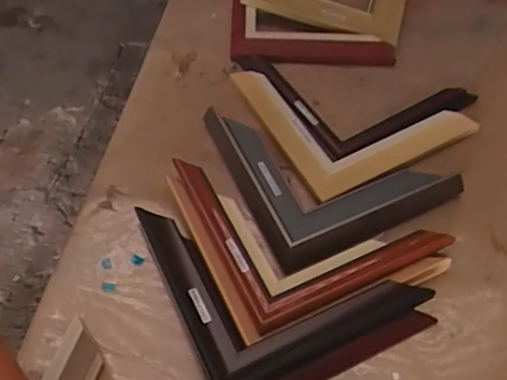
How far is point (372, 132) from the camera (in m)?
0.587
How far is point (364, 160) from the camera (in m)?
0.597
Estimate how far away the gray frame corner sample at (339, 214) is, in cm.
56.6
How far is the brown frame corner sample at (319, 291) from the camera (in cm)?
52.4
